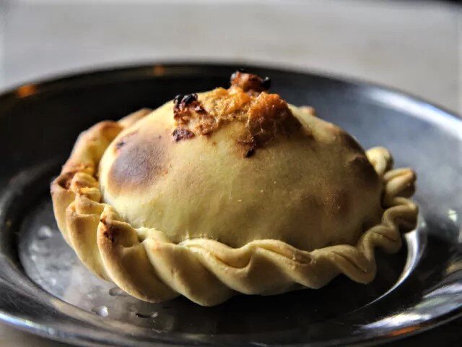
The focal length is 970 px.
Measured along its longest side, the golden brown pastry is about five inches.
